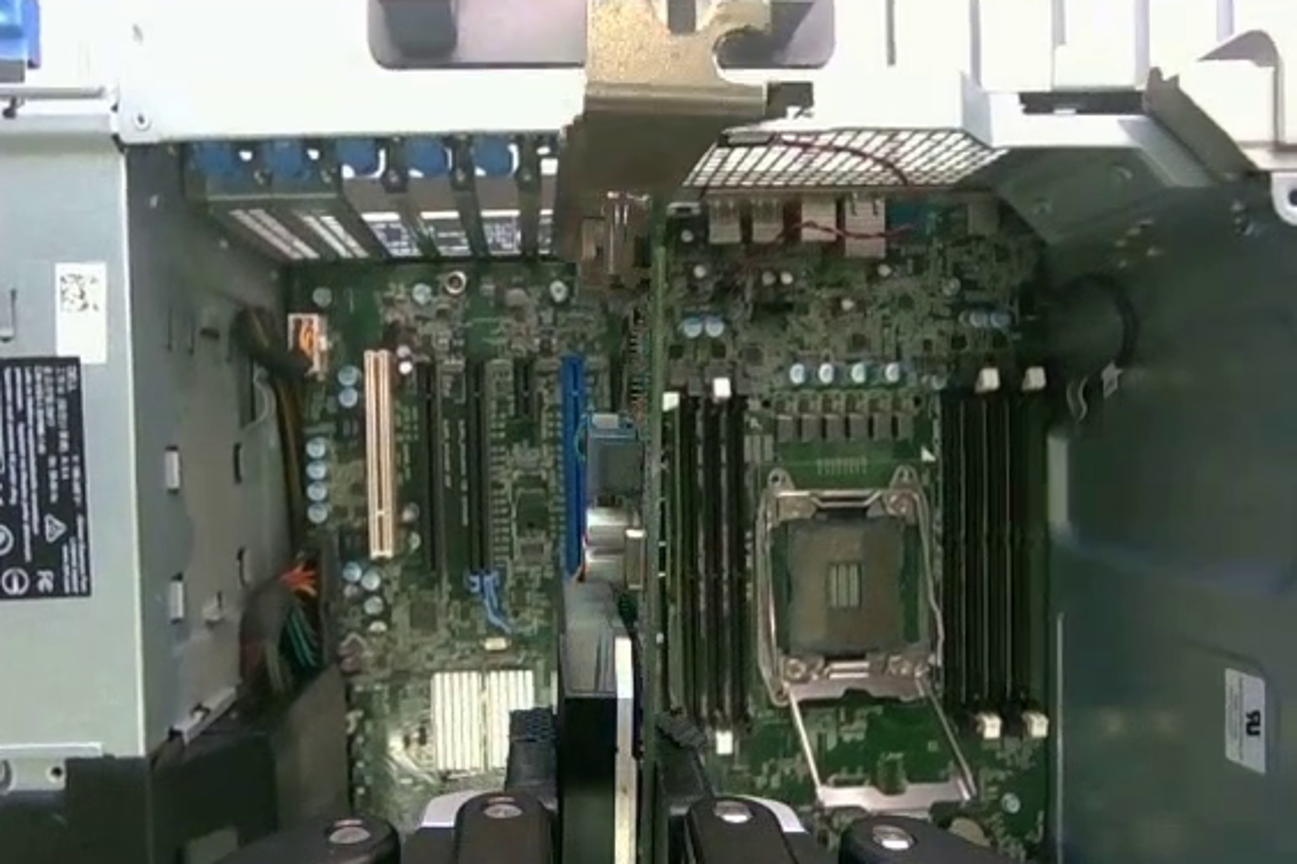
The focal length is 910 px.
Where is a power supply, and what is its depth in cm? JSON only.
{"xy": [10, 519], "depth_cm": 23.9}
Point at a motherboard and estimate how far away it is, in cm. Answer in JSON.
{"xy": [491, 586], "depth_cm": 38.0}
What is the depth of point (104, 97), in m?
0.236
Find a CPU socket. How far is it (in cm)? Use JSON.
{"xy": [846, 586], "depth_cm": 39.3}
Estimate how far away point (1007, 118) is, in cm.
25.6
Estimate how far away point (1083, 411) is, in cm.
37.3
